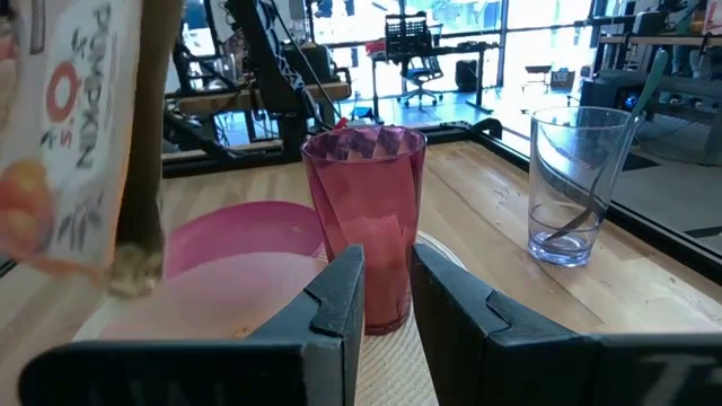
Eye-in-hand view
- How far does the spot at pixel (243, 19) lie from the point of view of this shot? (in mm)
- 568 millimetres.
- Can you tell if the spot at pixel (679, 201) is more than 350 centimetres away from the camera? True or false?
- False.
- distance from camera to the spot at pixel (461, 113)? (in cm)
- 388.0 centimetres.
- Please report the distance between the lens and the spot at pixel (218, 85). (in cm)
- 194.2 centimetres.
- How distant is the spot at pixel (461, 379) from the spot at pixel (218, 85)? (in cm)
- 213.4 centimetres.
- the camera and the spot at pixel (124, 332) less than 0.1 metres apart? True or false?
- False.
